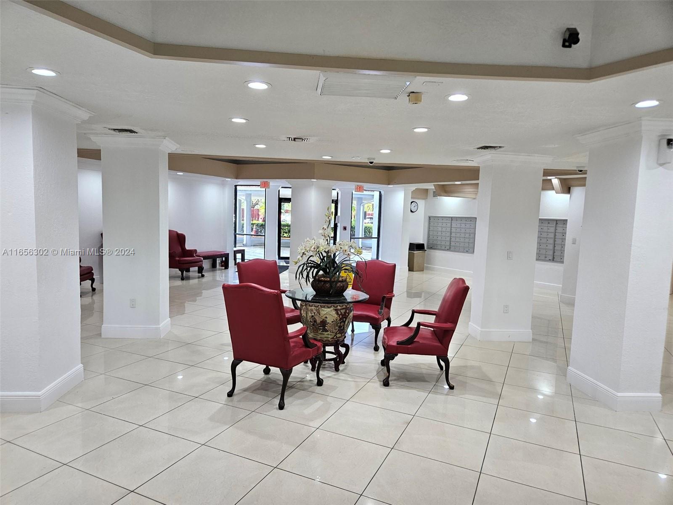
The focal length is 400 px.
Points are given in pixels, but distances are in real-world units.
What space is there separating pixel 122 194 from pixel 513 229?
5.42 m

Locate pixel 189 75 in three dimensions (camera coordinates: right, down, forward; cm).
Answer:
(-99, -119, 272)

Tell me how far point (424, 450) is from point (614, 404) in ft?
7.00

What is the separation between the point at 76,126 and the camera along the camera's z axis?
437 centimetres

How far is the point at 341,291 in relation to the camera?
14.5ft

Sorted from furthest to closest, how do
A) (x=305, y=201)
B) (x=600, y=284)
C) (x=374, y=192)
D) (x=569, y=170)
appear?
1. (x=374, y=192)
2. (x=305, y=201)
3. (x=569, y=170)
4. (x=600, y=284)

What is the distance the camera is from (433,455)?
2.98m

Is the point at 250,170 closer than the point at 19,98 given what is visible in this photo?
No

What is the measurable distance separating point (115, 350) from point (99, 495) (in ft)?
9.48

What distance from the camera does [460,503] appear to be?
97.7 inches

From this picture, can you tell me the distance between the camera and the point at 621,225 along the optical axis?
3820 millimetres

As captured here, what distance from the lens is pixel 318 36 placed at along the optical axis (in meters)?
2.44

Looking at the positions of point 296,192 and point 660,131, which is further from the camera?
point 296,192

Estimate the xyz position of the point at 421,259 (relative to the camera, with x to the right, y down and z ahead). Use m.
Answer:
(2.82, 0.22, 13.39)

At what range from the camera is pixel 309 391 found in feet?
13.3

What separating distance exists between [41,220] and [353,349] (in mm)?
3739

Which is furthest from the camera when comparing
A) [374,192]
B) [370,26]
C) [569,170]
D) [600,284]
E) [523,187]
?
[374,192]

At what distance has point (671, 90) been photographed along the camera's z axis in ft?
8.96

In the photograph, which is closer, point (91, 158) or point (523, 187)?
point (523, 187)

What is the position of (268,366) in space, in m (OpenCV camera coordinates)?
(-0.67, 1.11, 3.95)

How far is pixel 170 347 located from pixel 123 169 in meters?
2.42

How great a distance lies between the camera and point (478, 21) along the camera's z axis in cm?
246

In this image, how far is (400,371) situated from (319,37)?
357 cm
